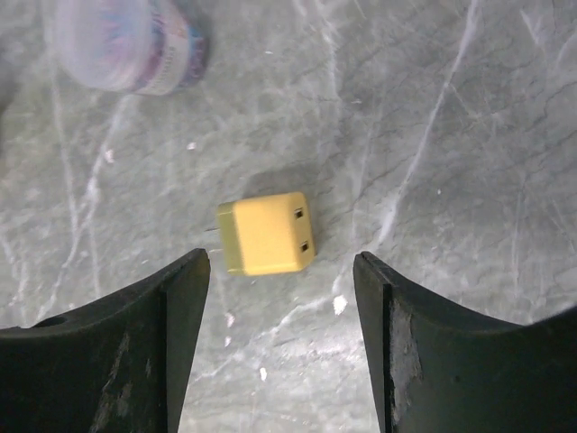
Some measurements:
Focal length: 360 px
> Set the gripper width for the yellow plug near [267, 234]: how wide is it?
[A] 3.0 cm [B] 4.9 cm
[B]
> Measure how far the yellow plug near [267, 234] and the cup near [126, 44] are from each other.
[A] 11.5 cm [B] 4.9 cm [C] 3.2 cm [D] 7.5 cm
[A]
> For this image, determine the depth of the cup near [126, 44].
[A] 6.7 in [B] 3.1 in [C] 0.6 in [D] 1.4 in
[A]
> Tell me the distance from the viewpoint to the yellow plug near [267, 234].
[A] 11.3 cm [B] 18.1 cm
[B]
